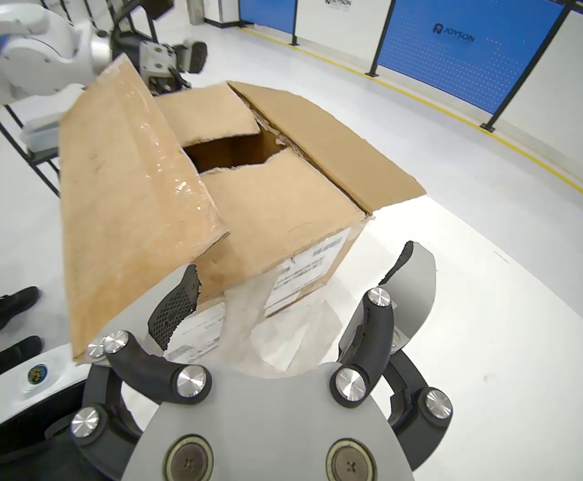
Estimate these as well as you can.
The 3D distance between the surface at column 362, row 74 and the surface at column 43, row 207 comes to 3.26 meters.
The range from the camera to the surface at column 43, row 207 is 1.24 meters.
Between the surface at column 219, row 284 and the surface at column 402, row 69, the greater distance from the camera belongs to the surface at column 402, row 69.
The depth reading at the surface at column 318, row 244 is 0.18 meters.
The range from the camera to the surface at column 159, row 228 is 0.16 meters.
